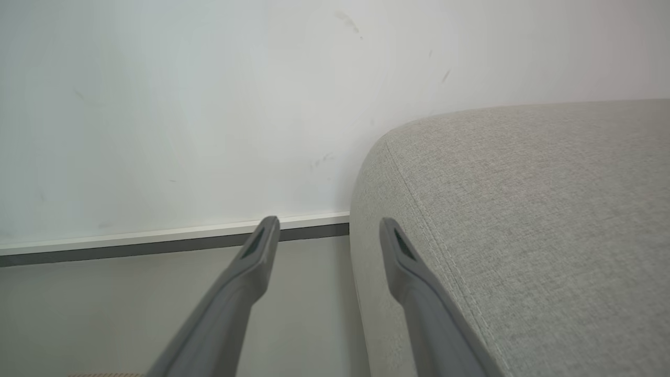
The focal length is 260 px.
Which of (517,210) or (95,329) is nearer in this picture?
(517,210)

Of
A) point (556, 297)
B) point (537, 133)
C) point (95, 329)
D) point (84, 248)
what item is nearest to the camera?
point (556, 297)

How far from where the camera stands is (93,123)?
412mm

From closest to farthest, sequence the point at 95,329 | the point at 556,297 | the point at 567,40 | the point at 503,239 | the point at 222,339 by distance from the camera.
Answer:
the point at 222,339
the point at 556,297
the point at 503,239
the point at 567,40
the point at 95,329

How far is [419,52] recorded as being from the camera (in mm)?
385

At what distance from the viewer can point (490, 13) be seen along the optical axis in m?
0.356

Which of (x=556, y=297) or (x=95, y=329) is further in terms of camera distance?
(x=95, y=329)

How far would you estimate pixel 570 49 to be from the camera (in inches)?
15.28

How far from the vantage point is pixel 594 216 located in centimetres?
14.5

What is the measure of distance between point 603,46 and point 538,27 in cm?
13.3

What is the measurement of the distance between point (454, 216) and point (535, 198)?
52 millimetres

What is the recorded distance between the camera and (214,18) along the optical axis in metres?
0.340

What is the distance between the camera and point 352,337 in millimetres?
441

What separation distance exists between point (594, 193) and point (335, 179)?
40.4 cm

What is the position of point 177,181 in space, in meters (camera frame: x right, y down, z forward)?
(-0.307, -0.054, 0.496)

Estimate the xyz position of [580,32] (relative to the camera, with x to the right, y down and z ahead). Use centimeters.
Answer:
(38.8, -27.8, 37.2)

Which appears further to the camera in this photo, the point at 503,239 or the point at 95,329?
the point at 95,329

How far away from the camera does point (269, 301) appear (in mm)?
499

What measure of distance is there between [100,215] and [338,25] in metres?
0.602

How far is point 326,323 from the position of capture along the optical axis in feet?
1.521

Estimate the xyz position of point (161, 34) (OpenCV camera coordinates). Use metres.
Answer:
(-0.242, -0.245, 0.345)

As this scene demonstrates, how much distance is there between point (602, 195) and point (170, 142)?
21.84 inches

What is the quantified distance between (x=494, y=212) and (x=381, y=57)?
0.320 metres
